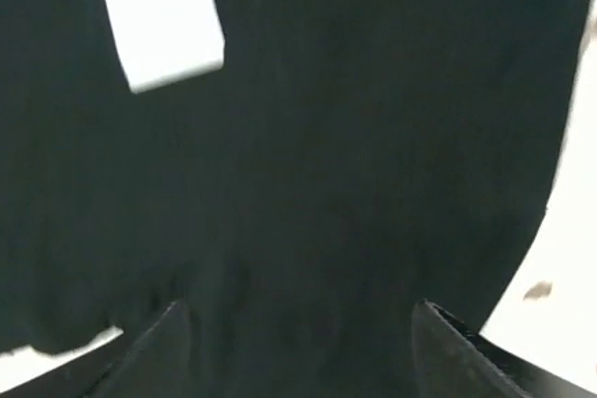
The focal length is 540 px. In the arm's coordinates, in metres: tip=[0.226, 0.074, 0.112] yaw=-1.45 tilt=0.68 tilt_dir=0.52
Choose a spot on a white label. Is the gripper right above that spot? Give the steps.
White label: pixel (164, 11)
Spot straight below the gripper: (370, 231)
Offset right in the picture ≈ -0.095 m
Offset up in the picture ≈ 0.095 m
Picture right, in the arm's axes = (cos(yaw), sin(yaw)) = (cos(-1.45), sin(-1.45)) = (0.121, -0.993)
Picture up, in the arm's axes = (-sin(yaw), cos(yaw)) = (0.993, 0.121)
Move = offset right × picture right + offset up × picture up = -0.095 × (0.121, -0.993) + 0.095 × (0.993, 0.121) = (0.083, 0.106) m
Goal = tip + move = (0.226, 0.074) + (0.083, 0.106) = (0.309, 0.180) m
Length of the move = √(0.083² + 0.106²) = 0.135 m
Lined up (within 0.02 m)? 0.135 ≥ 0.02, so no
